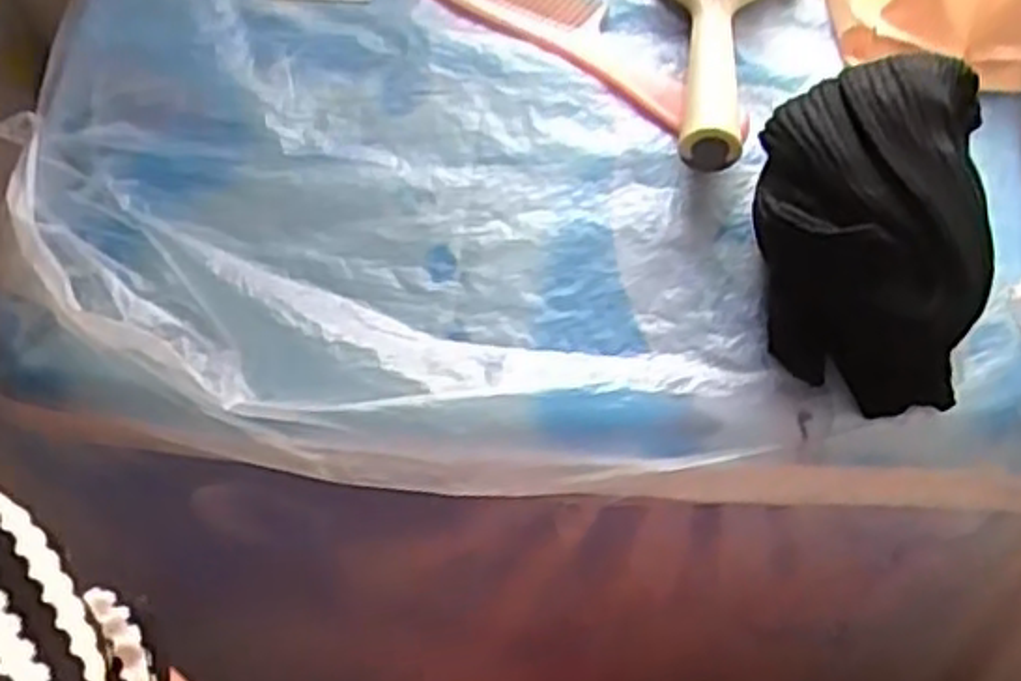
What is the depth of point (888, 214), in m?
0.424
